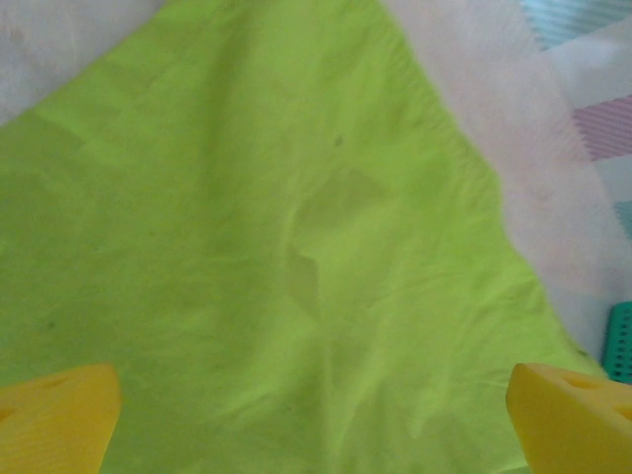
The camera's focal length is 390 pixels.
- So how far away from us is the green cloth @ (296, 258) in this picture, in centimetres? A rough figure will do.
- 19 cm
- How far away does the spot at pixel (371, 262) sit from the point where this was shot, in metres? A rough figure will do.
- 0.22 m
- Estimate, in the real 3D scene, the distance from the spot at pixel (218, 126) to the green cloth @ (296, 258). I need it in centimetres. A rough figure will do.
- 7 cm
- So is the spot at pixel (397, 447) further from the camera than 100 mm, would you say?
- yes
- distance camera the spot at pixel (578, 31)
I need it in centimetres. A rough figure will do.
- 38 cm
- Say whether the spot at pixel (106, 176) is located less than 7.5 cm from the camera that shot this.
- no
